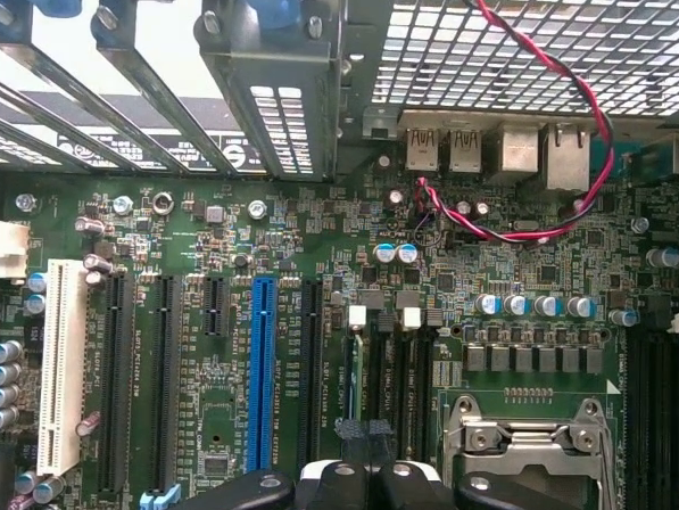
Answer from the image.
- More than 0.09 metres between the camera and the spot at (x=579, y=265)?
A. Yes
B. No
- A
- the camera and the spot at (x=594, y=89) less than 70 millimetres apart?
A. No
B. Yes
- A
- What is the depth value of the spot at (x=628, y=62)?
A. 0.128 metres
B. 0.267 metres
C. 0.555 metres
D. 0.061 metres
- A
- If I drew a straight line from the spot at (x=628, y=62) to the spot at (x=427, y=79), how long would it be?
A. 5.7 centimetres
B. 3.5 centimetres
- A
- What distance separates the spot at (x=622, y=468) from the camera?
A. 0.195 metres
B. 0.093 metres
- A
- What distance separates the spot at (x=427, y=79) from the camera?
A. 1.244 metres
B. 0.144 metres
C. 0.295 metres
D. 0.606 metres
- B
